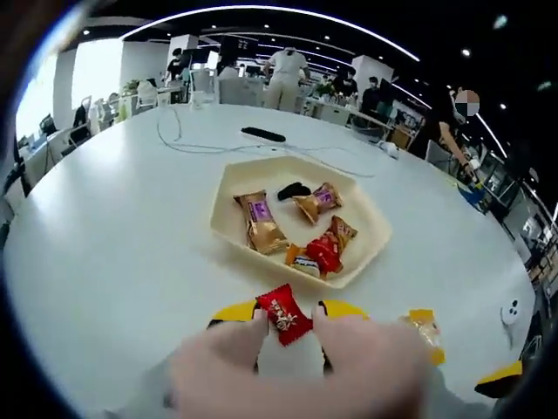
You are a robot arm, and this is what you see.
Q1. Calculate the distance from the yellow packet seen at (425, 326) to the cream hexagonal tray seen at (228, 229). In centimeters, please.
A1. Just about 22.1cm.

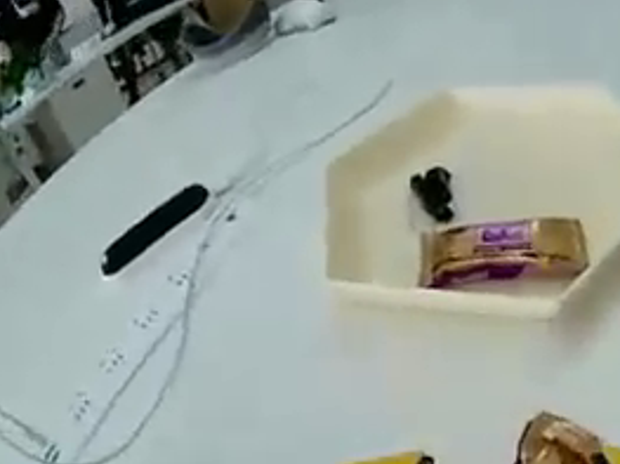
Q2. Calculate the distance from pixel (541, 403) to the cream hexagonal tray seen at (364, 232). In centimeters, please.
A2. Just about 15.1cm.

